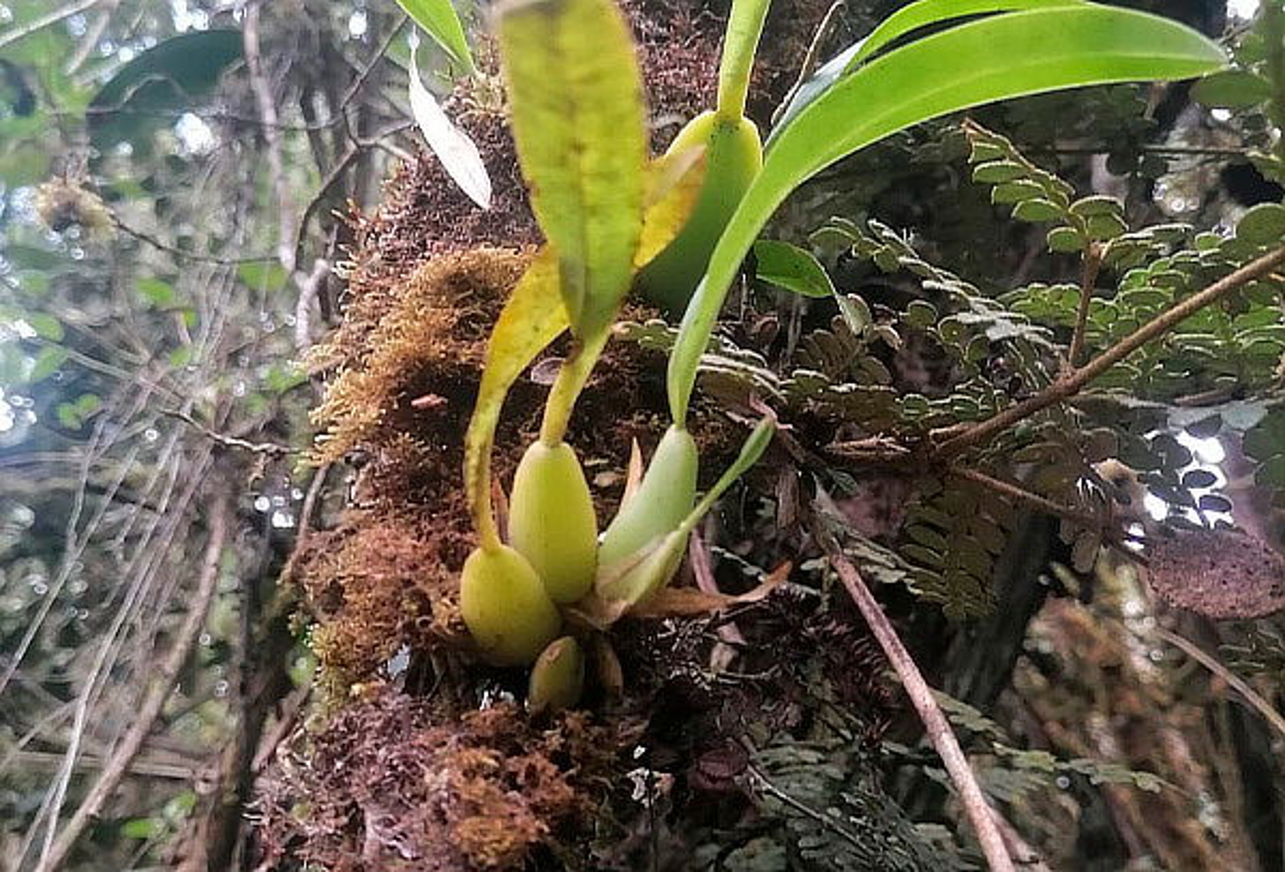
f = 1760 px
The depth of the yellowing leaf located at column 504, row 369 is 379 mm.
